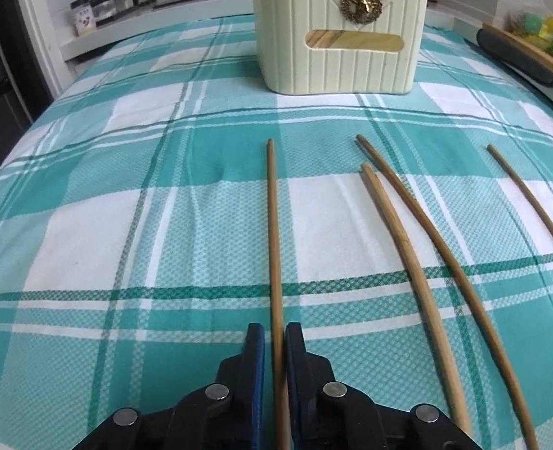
Prompt: Based on this photo, what's the distance between the cream ribbed utensil holder at (337,58) and the teal-and-white checked cloth at (105,208)? Measure in centimeters. Round it.
Response: about 23 cm

Prompt: I want to know how far the surface at (172,376) is from the camera. Measure in centimeters. Round it.
Response: about 11 cm

Prompt: distance the surface at (172,376) and the surface at (304,96)
Measure in centimeters. Round it.
Response: about 25 cm

